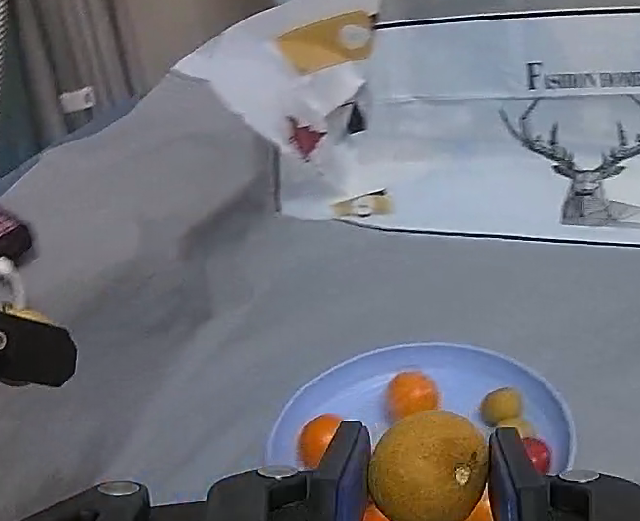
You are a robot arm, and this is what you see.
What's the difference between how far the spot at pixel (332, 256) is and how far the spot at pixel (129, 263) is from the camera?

It's 16.5 cm farther away.

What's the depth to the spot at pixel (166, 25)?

I'd say 117.5 cm.

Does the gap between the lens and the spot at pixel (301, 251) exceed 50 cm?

yes

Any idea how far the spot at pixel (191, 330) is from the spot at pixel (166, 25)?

I'd say 74.2 cm.

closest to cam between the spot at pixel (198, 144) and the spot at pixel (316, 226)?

The spot at pixel (198, 144), by the look of it.

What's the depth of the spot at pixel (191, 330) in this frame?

That's 60.6 cm.

